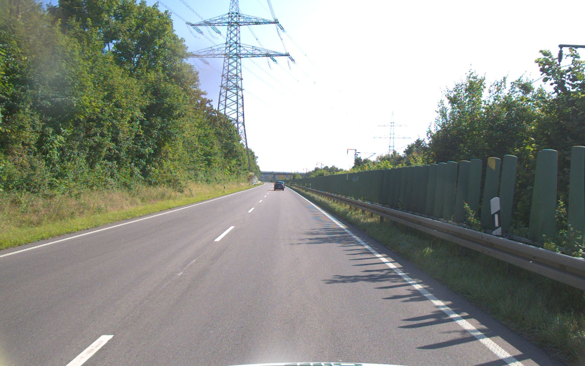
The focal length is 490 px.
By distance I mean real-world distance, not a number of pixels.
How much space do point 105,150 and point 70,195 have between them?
6.32 m

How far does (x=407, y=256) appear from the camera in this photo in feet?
34.2

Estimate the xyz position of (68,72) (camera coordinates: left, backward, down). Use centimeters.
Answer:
(938, -2015, -419)

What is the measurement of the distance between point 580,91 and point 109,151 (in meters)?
26.7

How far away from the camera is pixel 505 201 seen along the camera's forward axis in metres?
7.89

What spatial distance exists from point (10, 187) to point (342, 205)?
660 inches

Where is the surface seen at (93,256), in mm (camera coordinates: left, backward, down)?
(4039, -9757, 1447)

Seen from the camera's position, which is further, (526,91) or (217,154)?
(217,154)

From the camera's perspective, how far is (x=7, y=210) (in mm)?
16318

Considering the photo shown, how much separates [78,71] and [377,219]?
13699 mm

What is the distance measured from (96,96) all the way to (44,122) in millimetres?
2894

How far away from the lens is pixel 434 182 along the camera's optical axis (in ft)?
38.9

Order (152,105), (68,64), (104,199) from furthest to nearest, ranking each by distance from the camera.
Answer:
(152,105) > (104,199) > (68,64)

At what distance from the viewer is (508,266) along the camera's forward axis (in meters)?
7.59

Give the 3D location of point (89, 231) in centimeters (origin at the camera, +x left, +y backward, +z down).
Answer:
(607, -1436, 144)

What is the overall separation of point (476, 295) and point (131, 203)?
74.6ft

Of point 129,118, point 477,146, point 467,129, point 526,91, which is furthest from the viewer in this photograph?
point 129,118

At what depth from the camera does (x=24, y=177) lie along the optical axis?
17.9m

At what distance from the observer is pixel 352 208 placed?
25.0 m

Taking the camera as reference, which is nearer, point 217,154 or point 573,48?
point 573,48

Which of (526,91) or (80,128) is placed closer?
(526,91)

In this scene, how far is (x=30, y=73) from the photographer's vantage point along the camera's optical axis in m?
18.4

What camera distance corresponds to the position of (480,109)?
16.1m
